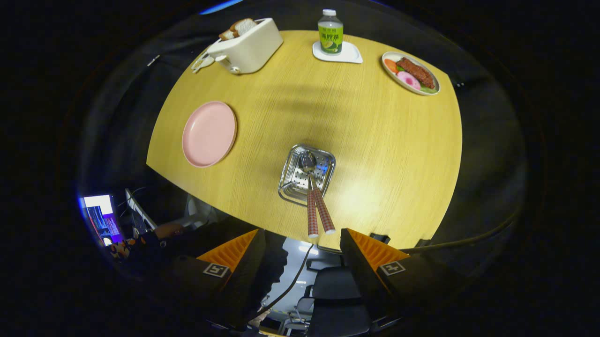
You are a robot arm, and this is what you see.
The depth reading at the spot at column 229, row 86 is 36 centimeters.
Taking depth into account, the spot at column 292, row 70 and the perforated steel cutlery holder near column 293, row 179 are 34 centimeters apart.
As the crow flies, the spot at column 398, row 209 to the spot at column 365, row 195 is 10 centimeters.
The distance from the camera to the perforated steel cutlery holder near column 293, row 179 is 32 centimeters.
